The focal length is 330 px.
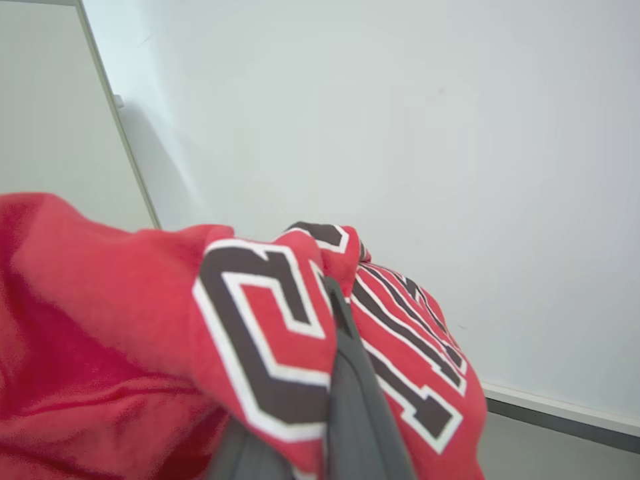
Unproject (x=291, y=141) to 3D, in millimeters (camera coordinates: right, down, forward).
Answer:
(-60, -196, 668)

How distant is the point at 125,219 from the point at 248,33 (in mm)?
455

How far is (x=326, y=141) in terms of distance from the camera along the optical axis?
623 mm

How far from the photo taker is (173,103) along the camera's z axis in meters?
0.821

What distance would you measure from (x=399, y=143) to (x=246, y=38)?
358 mm

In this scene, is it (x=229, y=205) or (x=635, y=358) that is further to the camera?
(x=229, y=205)

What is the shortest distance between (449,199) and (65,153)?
2.368 feet

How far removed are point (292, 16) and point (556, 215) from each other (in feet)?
1.708

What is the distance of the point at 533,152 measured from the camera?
44.8 centimetres

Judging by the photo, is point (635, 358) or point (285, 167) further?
point (285, 167)

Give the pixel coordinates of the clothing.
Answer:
(265, 320)

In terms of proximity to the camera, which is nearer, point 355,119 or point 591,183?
point 591,183

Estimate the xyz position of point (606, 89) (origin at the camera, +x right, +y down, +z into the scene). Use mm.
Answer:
(335, -178, 381)

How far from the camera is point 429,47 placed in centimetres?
47.0

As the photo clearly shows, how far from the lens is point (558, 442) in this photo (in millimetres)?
530

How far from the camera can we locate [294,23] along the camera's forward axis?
0.567 metres

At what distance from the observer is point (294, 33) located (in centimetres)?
57.4

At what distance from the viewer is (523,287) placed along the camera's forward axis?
524mm
